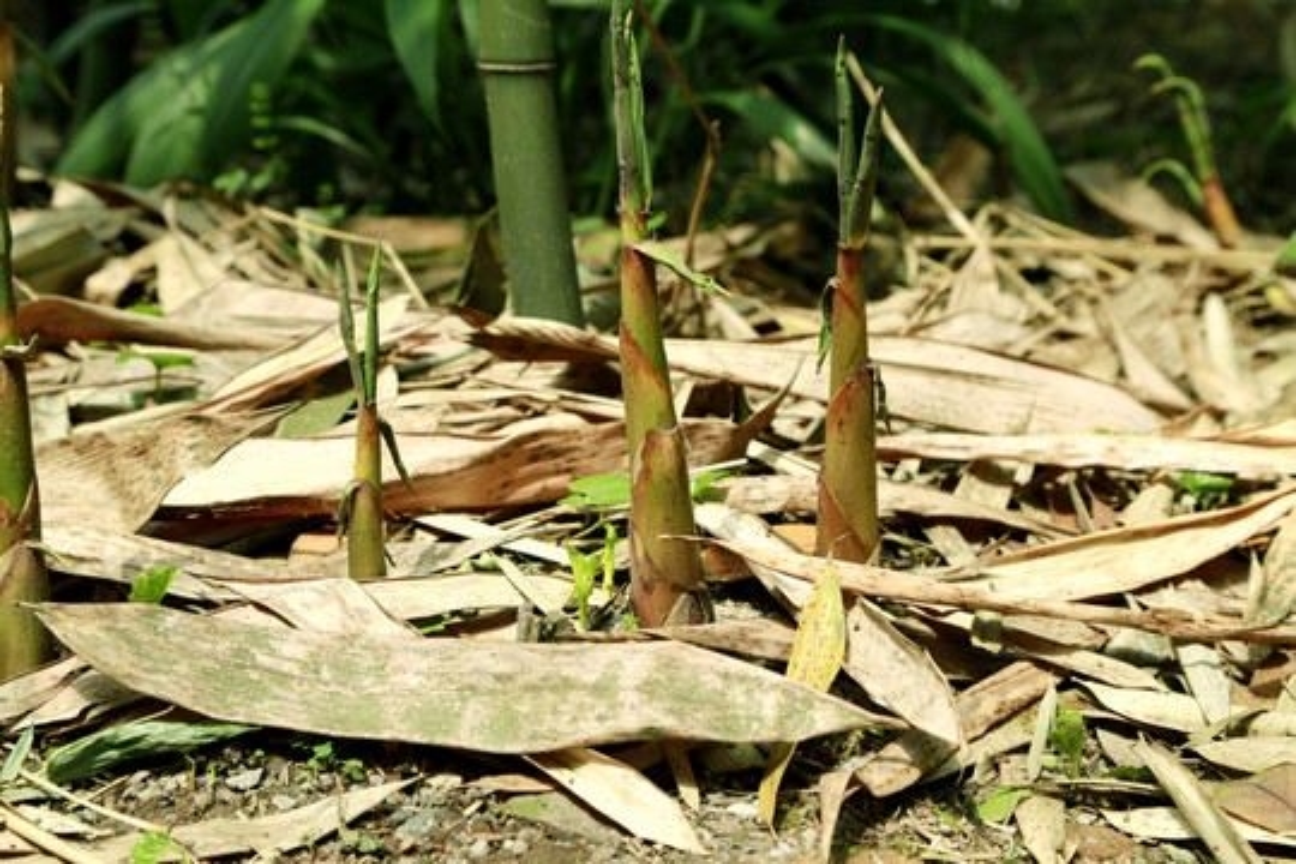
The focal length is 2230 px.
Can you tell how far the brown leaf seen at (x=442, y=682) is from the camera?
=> about 79.5 cm
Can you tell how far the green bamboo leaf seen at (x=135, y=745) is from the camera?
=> about 79.8 cm
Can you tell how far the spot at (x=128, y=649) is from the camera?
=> about 80.4 cm
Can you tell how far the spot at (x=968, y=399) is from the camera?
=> about 104.4 cm
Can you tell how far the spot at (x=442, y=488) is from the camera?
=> about 94.4 cm
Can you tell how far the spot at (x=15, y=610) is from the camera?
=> about 81.9 cm
